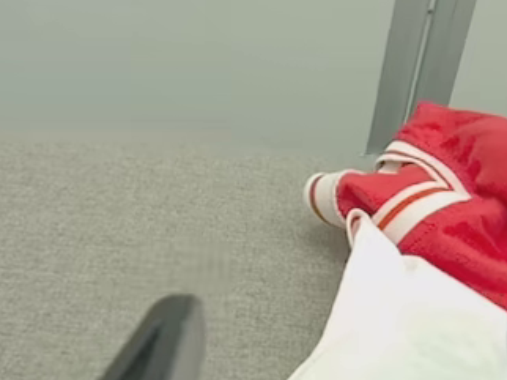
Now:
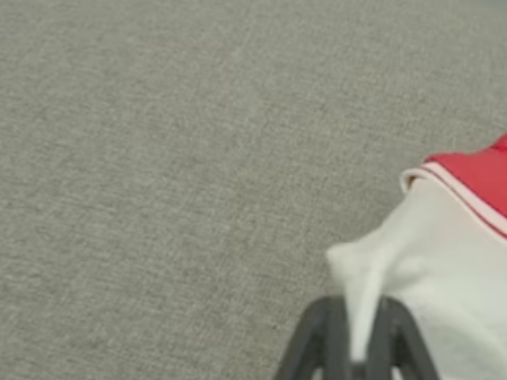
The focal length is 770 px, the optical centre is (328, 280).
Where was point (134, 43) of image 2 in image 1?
out of view
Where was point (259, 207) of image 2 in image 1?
out of view
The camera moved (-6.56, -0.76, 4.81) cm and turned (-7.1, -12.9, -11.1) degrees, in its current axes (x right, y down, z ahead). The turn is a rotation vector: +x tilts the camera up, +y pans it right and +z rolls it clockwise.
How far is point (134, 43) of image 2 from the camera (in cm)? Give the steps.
Same point in image 1: out of view, so can't triangulate
Depth by eye: about 29.7 cm
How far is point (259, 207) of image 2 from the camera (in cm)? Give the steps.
Same point in image 1: out of view, so can't triangulate
Depth by eye: about 23.1 cm
